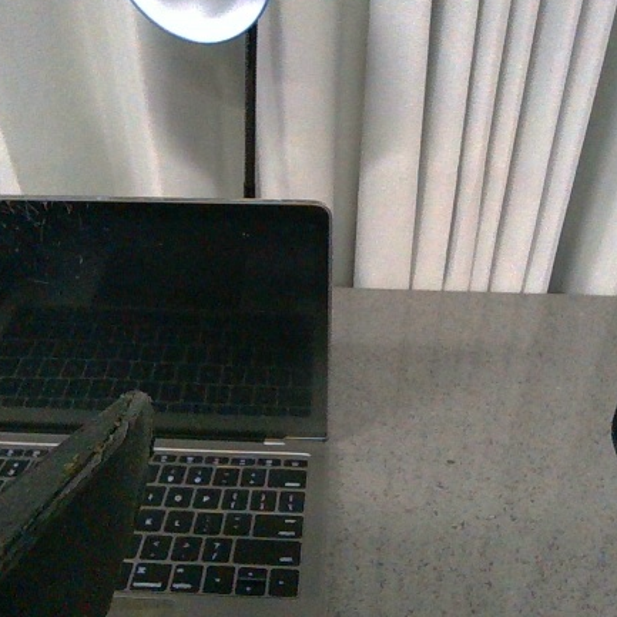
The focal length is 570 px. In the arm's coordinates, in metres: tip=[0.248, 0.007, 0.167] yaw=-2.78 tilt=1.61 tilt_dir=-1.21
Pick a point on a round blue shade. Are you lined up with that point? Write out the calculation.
Round blue shade: pixel (200, 19)
Where the gripper would land if lowered vertically: below the image
Error right in the image ~ -0.095 m
Error up in the image ~ 0.360 m
Image right, in the arm's axes = (cos(yaw), sin(yaw)) = (cos(-2.78), sin(-2.78)) = (-0.935, -0.354)
Image up, in the arm's axes = (-sin(yaw), cos(yaw)) = (0.354, -0.935)
Move = error right * image right + error up * image up = -0.095 * (-0.935, -0.354) + 0.360 * (0.354, -0.935) = (0.216, -0.303) m
Goal = tip + move = (0.248, 0.007) + (0.216, -0.303) = (0.464, -0.296) m
Length of the move = sqrt(0.216**2 + (-0.303)**2) = 0.372 m
Lined up (within 0.02 m)? 0.372 >= 0.02, so no
